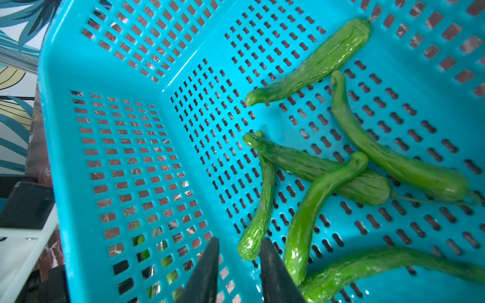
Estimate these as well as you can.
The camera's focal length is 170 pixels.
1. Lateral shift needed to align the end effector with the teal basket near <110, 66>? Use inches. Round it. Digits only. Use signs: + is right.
-5
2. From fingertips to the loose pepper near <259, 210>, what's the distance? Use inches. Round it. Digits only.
2
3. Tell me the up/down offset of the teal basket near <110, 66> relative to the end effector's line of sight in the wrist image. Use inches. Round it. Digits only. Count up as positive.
+3
